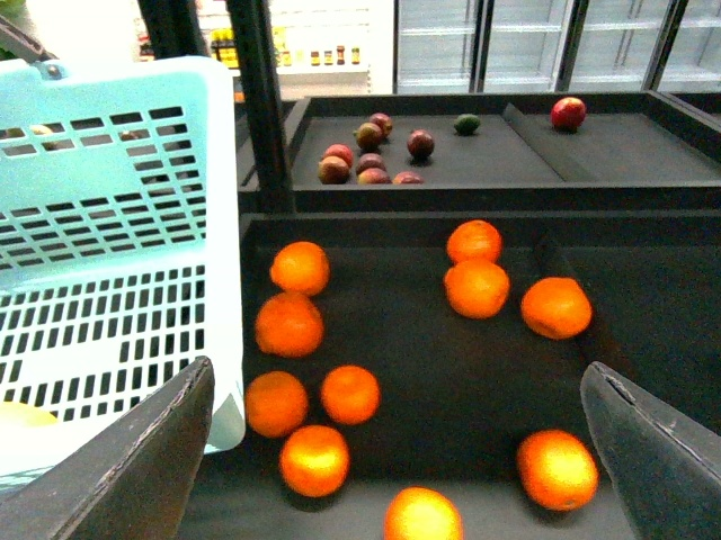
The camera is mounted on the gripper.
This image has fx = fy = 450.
How far away from the viewer does point <327, 278> sit?
(A) 1.204 meters (B) 0.641 meters
=> B
Report the depth value at the basket wall at <114, 249>.
(A) 0.110 meters (B) 0.178 meters (C) 0.287 meters (D) 0.463 meters
=> D
point <348, 497> further than 0.2 meters from cam
(A) Yes (B) No
=> A
Which is the more faraway one, point <108, 473> or point <274, 410>?
(A) point <108, 473> (B) point <274, 410>
=> B
Can you measure the basket wall at <114, 249> to point <348, 497>?
(A) 0.216 meters (B) 0.130 meters (C) 0.360 meters (D) 0.599 meters
=> C
